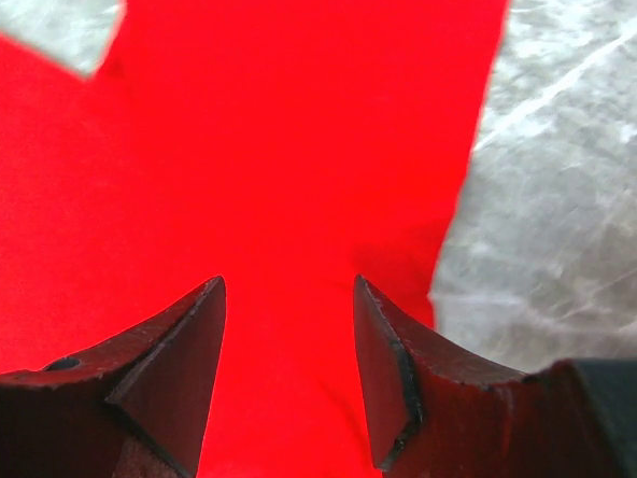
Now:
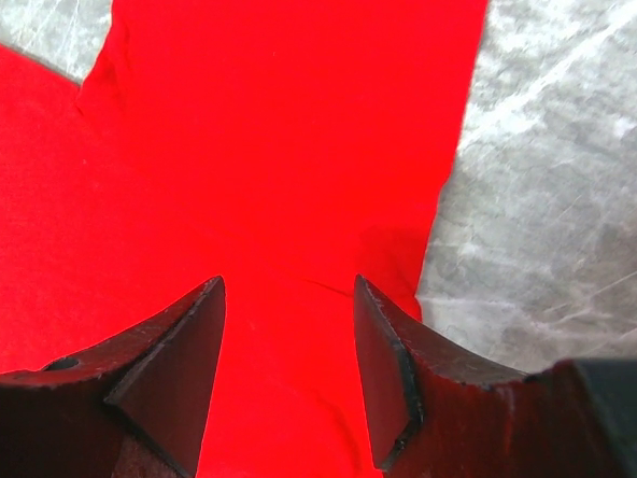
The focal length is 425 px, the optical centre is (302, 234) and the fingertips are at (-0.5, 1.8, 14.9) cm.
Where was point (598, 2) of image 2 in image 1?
[611, 14]
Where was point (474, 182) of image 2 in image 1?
[488, 183]
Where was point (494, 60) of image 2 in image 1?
[510, 66]
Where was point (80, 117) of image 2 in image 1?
[83, 113]
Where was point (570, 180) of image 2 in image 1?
[578, 182]
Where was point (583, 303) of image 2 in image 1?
[586, 299]
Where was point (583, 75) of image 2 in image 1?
[594, 83]
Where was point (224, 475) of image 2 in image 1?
[226, 473]
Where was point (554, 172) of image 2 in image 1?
[563, 175]
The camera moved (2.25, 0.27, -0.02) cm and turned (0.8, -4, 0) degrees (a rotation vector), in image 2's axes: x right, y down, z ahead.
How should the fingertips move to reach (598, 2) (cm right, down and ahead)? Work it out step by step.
In image 1: (611, 14)
Lens distortion: small
With the camera's turn undone = (611, 14) rotated by (-0.8, 4, 0) degrees = (656, 9)
Parallax in x = 656 - 598 = 58 px
Pixels from centre = 656 - 302 = 354 px
Depth = (focal length × move right - pixels from centre × move ahead) / parallax = (425 × 2.25 - 354 × (-0.02)) / 58 = (956.25 - (-7.08)) / 58 = 963.33 / 58 = 16.6 cm
Right of the camera ≈ 11.7 cm
Down from the camera ≈ -9.2 cm
Offset = (right, down, depth) - fingertips = (11.7, -9.2, 16.6) - (-0.5, 1.8, 14.9) = (12.2, -11.0, 1.7) cm
Between the fingers? no
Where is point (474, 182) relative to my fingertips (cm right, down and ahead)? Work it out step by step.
In image 1: (488, 183)
Lens distortion: small
With the camera's turn undone = (488, 183) rotated by (-0.8, 4, 0) degrees = (524, 187)
Parallax in x = 524 - 474 = 50 px
Pixels from centre = 524 - 302 = 222 px
Depth = (focal length × move right - pixels from centre × move ahead) / parallax = (425 × 2.25 - 222 × (-0.02)) / 50 = (956.25 - (-4.44)) / 50 = 960.69 / 50 = 19.2 cm
Right of the camera = (x - centre x) × depth / focal length = (474 - 302) × 19.2 / 425 = 7.8 cm
Down from the camera = (y - centre y) × depth / focal length = (182 - 234) × 19.2 / 425 = -2.3 cm
Offset = (right, down, depth) - fingertips = (7.8, -2.3, 19.2) - (-0.5, 1.8, 14.9) = (8.3, -4.1, 4.3) cm
Between the fingers? no
